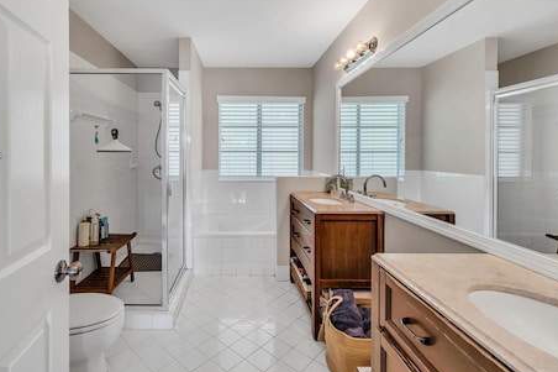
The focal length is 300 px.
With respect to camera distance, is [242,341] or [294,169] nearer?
[242,341]

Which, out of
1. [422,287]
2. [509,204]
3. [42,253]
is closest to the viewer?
[42,253]

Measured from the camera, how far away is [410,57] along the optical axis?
1.83m

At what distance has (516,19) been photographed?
1.17 m

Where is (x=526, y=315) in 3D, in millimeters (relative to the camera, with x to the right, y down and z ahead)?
(704, 366, 1031)

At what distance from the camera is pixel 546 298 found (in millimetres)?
1008

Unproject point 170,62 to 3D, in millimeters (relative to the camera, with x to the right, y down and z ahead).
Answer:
(-1416, -1603, 3550)

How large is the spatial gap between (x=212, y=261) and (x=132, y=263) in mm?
826

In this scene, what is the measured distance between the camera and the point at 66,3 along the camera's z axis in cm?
86

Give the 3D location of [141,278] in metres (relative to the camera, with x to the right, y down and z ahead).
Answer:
(-1.24, 0.81, 2.60)

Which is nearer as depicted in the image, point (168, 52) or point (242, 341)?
point (242, 341)

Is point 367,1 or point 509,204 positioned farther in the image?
point 367,1

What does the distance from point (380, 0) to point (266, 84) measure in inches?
82.6

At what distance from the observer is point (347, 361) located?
1.81m

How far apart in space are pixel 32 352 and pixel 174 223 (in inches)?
76.9

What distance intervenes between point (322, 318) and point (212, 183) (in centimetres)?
233

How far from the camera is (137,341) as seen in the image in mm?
2071

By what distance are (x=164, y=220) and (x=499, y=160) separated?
2095 millimetres

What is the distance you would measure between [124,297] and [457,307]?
234 cm

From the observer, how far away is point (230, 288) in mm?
2912

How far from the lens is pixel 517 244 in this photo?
1.25m

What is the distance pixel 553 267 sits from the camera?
1.13 m

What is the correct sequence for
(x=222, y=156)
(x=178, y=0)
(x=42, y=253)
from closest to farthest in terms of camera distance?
(x=42, y=253), (x=178, y=0), (x=222, y=156)
